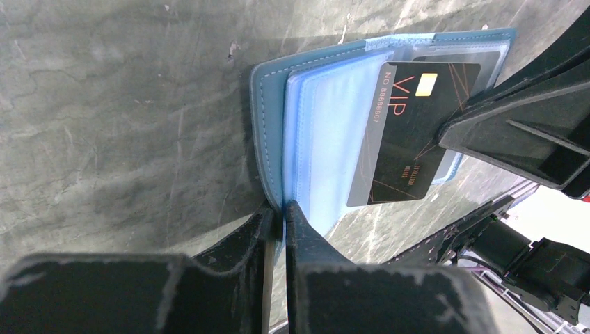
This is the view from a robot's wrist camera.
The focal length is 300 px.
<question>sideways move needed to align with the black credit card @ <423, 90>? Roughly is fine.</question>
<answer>right: 7cm</answer>
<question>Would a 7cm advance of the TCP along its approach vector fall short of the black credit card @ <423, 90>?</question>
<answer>no</answer>
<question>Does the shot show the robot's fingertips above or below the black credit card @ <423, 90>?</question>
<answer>below</answer>
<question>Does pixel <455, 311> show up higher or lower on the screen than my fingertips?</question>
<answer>lower</answer>
